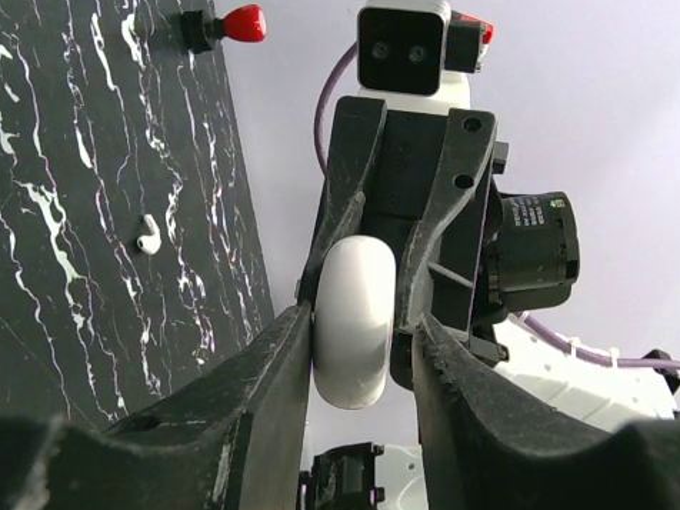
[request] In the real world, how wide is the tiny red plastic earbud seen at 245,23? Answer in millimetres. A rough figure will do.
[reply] roughly 42 mm
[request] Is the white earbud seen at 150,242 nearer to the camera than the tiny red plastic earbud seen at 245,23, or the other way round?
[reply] Closer: the white earbud
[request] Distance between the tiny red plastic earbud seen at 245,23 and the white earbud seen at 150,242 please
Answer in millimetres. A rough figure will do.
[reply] approx 250 mm
